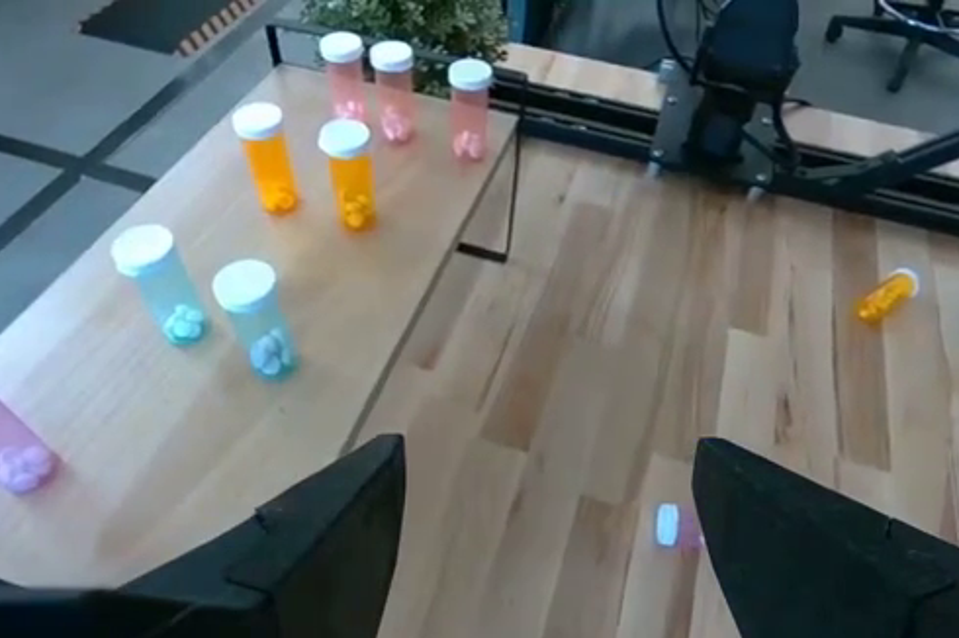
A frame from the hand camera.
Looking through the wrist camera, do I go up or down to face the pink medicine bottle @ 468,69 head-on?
In the camera picture, the jaws need to travel toward the pink medicine bottle @ 468,69 by going up.
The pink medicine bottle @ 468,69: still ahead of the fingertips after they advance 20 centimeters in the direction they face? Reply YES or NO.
YES
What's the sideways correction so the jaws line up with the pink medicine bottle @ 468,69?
Seen from the wrist camera, the pink medicine bottle @ 468,69 is offset from the fingertips by 3.4 centimeters to the left.
